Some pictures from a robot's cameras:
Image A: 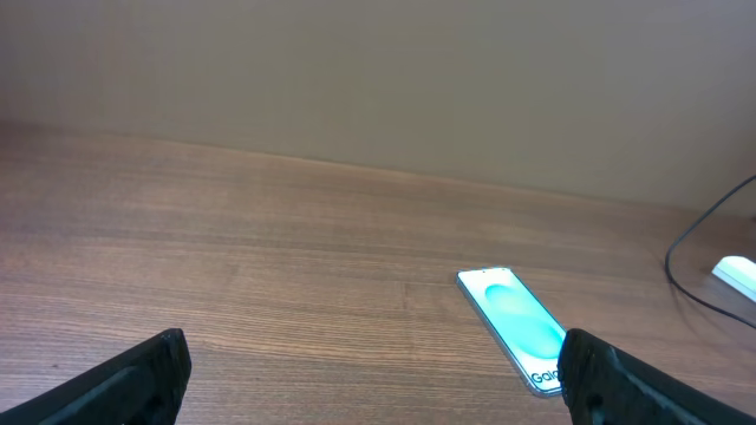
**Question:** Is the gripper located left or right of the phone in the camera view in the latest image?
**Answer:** left

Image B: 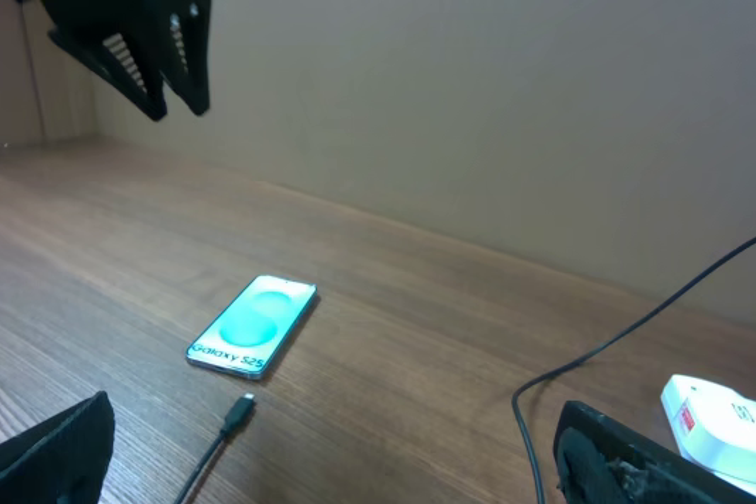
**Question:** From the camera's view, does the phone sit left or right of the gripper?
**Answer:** left

